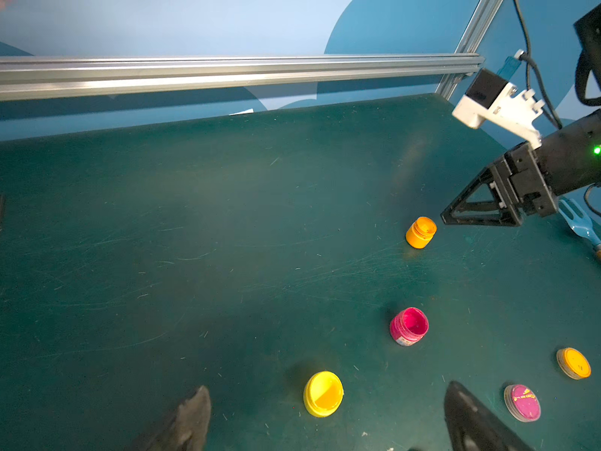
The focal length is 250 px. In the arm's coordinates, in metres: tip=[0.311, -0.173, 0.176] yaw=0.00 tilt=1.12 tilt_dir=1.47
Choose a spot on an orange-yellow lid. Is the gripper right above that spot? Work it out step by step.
Orange-yellow lid: at (574, 359)
Where the gripper would land: (289, 421)
Gap right in the image ≈ 0.350 m
Gap up in the image ≈ 0.063 m
Image right, in the arm's axes = (cos(yaw), sin(yaw)) = (cos(0.00), sin(0.00)) = (1.000, 0.000)
Image up, in the arm's axes = (-sin(yaw), cos(yaw)) = (0.000, 1.000)
Move = gap right · image right + gap up · image up = 0.350 · (1.000, 0.000) + 0.063 · (0.000, 1.000) = (0.350, 0.063) m
New position = tip + move = (0.311, -0.173) + (0.350, 0.063) = (0.661, -0.110) m
Length of the move = √(0.350² + 0.063²) = 0.356 m
Lined up (within 0.02 m)? 0.356 ≥ 0.02, so no
